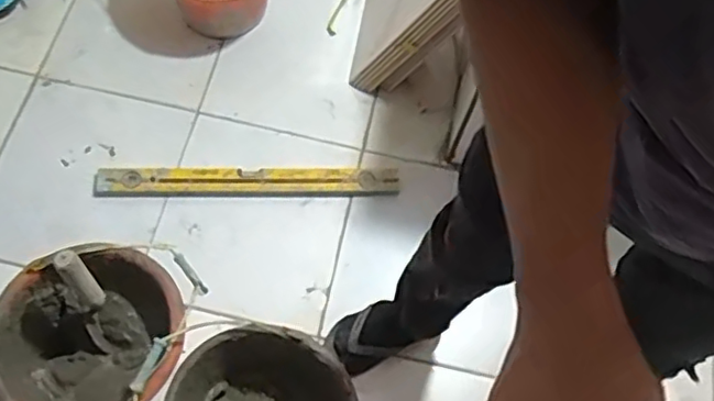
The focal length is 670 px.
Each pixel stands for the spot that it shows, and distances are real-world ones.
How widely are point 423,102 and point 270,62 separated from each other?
0.354 meters

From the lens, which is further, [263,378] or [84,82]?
[84,82]

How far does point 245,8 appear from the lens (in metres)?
1.480

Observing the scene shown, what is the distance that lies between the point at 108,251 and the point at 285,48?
0.665m

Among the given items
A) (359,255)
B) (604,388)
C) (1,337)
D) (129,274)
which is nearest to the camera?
(604,388)

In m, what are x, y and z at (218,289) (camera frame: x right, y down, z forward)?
(-0.260, 0.167, 1.240)

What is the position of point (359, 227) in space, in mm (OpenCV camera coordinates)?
(4, 54, 1314)

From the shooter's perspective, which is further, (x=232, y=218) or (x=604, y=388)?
(x=232, y=218)

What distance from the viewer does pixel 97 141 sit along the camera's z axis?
135.2 centimetres

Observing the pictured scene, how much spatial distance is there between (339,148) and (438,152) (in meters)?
0.202

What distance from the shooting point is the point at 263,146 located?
54.47 inches

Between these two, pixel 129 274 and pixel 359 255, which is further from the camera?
pixel 359 255

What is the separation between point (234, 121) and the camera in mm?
1417

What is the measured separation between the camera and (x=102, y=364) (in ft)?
3.437

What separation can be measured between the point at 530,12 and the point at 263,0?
4.050 feet

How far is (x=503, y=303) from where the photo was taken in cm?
119.2

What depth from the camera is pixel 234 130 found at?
55.34 inches

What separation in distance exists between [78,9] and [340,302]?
0.899m

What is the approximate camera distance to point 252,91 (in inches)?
57.36

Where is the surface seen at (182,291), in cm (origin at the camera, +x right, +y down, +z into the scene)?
(-27.5, 14.4, 104.0)

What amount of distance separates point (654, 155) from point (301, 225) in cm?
93.1

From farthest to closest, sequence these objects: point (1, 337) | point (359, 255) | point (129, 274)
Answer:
point (359, 255) > point (129, 274) > point (1, 337)

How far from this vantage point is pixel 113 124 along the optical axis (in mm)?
1380
